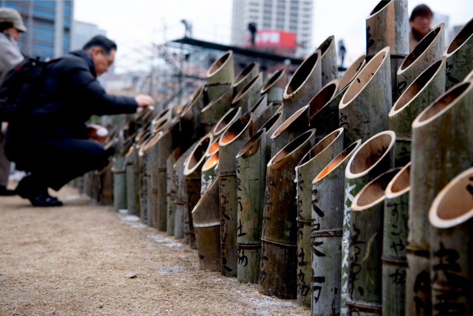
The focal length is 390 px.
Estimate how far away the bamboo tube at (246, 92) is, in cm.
296.1
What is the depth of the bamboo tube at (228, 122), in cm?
267.4
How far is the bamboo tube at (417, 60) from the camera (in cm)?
192.6
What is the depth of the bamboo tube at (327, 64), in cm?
246.3
